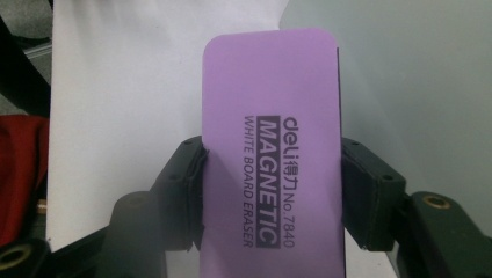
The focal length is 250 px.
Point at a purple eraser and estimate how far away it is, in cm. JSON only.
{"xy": [274, 234], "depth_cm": 8.5}
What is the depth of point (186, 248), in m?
0.077
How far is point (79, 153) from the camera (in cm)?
17.8
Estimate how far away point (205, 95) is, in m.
0.093
